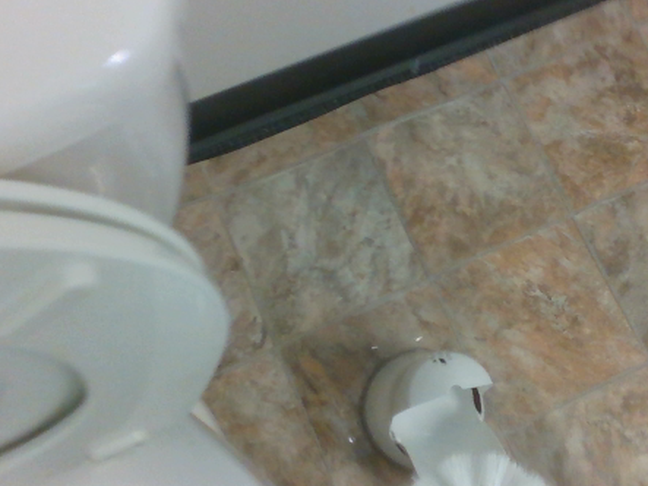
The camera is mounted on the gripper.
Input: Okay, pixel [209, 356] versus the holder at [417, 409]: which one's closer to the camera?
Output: pixel [209, 356]
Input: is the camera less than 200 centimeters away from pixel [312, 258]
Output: yes
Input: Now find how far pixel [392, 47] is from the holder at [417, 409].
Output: 44.7 centimeters
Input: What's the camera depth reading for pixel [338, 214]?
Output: 108.7 centimeters
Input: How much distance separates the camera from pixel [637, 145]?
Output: 112.5 centimeters
